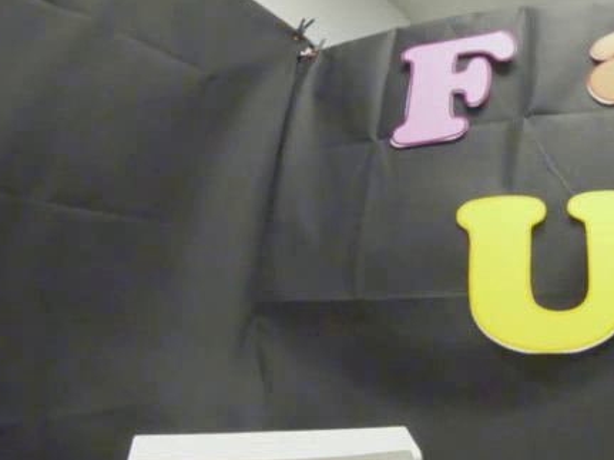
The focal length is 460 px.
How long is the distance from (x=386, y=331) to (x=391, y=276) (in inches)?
5.01

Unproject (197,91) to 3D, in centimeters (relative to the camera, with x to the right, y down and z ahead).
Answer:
(-30.8, -37.0, 106.9)

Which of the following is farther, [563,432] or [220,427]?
[220,427]

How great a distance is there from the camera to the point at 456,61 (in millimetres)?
1045

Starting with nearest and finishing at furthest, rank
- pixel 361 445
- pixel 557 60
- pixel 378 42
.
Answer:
pixel 361 445
pixel 557 60
pixel 378 42

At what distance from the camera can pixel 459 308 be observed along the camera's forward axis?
821mm

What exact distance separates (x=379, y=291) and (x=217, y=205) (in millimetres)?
454

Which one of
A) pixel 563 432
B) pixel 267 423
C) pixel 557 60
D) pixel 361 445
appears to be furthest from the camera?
pixel 267 423

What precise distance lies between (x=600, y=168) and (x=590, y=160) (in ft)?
0.101

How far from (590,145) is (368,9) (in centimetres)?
202.6

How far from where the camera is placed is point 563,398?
64.5cm

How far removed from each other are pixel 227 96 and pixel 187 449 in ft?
3.277

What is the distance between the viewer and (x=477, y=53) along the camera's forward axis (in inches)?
39.87

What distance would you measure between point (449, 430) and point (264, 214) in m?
0.738

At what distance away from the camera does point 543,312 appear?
0.718 meters

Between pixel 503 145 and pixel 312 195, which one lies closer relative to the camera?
pixel 503 145

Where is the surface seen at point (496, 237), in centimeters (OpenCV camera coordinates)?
(36.4, 1.4, 81.9)

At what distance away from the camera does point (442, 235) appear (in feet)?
2.940

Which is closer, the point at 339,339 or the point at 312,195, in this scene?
the point at 339,339

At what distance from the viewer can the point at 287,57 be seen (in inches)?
51.74

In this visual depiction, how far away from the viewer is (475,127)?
3.110ft

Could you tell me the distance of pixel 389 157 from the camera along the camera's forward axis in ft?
3.428

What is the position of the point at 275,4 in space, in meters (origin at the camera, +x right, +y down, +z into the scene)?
(-0.275, -1.080, 1.807)
